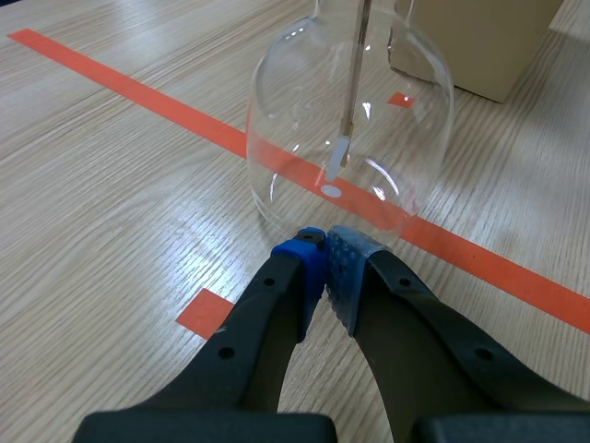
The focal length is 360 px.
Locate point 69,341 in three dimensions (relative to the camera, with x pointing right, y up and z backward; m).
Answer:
(-0.099, -0.048, -0.155)

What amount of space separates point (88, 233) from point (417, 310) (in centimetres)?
17.3

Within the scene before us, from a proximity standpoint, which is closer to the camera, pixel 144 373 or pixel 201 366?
pixel 201 366

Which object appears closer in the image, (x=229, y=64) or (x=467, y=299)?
(x=467, y=299)

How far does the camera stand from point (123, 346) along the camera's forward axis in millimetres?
154

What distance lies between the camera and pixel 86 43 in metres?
0.314

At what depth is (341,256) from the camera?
0.132 meters

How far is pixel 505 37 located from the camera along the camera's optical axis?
0.249 metres

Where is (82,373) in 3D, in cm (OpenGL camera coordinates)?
(-8.8, -5.9, -14.7)

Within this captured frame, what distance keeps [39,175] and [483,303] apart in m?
0.256

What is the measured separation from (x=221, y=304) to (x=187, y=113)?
0.153 meters

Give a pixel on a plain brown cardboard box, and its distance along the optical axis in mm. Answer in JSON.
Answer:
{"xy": [479, 47], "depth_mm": 262}

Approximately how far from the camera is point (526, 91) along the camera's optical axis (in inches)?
11.49

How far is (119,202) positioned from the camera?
20.3 cm

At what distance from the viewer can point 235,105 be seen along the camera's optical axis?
26.4cm

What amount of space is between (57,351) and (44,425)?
29 millimetres

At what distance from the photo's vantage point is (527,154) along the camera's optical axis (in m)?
0.242
